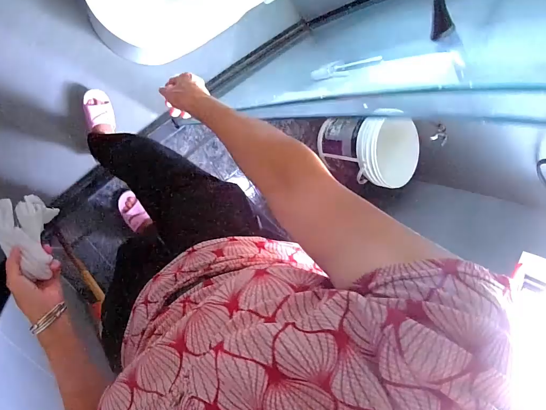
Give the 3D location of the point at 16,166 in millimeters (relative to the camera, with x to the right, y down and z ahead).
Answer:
(-842, -123, 843)

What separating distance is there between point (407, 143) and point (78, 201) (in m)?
1.270

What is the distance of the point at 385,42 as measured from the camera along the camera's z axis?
3.541 ft

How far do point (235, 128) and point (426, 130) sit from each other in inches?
42.11

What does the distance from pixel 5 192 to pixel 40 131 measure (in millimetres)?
247

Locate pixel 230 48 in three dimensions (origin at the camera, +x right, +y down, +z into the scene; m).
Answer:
(-0.143, -0.624, 1.209)

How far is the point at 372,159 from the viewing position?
116.7cm

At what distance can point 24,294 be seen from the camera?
0.326 meters

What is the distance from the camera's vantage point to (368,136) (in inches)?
46.36

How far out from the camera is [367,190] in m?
1.392

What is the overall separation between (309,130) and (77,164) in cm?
100.4

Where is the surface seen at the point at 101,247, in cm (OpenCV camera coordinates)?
(-59.5, 15.6, 104.0)

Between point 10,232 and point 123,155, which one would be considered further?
point 123,155

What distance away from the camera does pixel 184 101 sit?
17.64 inches

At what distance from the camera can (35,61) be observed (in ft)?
2.678

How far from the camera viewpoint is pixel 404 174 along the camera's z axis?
1221 millimetres

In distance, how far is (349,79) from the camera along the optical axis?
1.176 metres

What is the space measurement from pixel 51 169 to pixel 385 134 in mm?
1202

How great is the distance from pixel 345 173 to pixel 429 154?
375 mm
